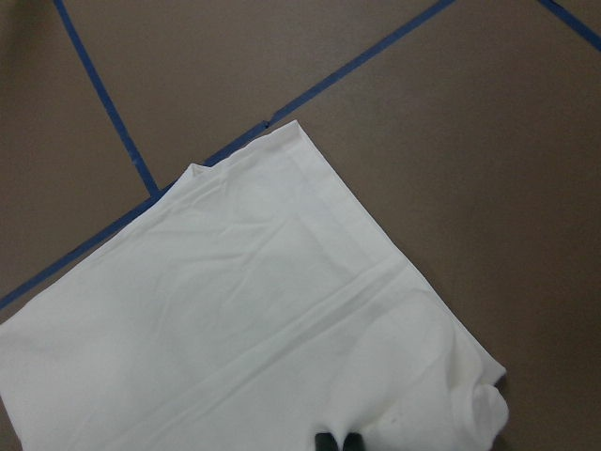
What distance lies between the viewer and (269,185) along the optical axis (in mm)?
387

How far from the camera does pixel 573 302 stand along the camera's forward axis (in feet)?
0.997

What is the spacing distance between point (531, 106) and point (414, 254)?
0.518 ft

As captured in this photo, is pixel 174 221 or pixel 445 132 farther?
pixel 174 221

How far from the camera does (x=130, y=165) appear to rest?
1.420ft

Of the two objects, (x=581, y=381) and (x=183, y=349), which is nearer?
(x=581, y=381)

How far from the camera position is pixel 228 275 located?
0.369 metres

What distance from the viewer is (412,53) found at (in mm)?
399

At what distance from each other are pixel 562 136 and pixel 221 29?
0.345 m

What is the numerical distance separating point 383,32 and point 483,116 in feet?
0.422

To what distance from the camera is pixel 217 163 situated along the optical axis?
16.21 inches

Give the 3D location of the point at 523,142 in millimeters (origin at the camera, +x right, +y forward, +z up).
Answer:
(178, 349, 66)

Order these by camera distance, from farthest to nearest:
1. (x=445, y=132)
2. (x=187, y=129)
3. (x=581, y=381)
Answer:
(x=187, y=129) > (x=445, y=132) > (x=581, y=381)

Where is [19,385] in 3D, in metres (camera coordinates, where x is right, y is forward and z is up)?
(-0.249, 0.381, -0.142)

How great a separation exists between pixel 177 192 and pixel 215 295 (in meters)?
0.108

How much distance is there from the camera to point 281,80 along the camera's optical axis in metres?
0.424

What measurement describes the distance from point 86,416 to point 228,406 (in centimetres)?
12.5

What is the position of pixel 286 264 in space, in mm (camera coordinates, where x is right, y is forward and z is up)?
(-12, 360, -34)

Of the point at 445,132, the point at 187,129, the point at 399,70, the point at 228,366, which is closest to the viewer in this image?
the point at 228,366

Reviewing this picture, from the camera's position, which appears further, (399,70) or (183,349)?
(399,70)

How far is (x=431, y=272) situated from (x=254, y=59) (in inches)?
10.75

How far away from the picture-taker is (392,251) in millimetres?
344

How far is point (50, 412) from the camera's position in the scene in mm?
366
